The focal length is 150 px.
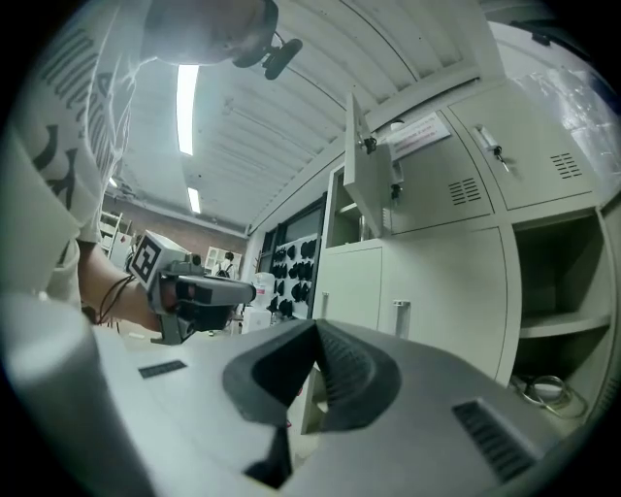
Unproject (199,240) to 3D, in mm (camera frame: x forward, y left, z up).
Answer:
(3796, 3559, 292)

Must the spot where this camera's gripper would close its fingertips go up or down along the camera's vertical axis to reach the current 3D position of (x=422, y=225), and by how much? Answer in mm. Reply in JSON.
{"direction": "up", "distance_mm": 114}

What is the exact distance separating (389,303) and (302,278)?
5.987 feet

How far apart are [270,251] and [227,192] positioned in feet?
5.448

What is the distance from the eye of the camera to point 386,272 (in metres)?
0.372

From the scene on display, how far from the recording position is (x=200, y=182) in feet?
7.920

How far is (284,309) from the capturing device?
2244 millimetres

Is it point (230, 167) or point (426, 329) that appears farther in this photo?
point (230, 167)

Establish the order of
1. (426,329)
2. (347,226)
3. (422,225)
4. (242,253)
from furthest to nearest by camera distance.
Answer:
(242,253) → (347,226) → (422,225) → (426,329)

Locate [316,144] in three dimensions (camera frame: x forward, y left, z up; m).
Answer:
(1.597, -0.014, 1.318)

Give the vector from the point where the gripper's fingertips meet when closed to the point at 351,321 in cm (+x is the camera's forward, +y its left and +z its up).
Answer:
(31.3, -11.8, -16.9)

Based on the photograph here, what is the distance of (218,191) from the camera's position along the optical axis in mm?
2761

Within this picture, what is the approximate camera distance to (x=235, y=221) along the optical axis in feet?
14.295

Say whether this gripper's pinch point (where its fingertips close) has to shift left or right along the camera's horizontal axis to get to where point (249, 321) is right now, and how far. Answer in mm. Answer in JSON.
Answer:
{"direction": "left", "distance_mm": 789}

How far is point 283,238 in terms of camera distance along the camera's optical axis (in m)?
3.317

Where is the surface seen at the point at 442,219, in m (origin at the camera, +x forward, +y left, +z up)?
(0.279, -0.300, 0.071)

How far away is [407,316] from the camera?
0.961 ft

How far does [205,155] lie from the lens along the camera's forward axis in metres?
1.770

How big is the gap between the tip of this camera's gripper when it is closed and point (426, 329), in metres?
0.311

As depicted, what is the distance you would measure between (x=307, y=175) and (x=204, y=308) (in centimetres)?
215.4

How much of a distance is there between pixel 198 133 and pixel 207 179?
1122 millimetres

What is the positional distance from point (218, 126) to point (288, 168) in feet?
3.717

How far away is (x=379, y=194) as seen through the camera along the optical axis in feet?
1.421

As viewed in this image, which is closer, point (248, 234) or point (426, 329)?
point (426, 329)

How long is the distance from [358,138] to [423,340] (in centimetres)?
46.5

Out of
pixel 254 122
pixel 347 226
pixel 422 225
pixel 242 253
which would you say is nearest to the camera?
pixel 422 225

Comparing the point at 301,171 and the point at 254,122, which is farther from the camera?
the point at 301,171
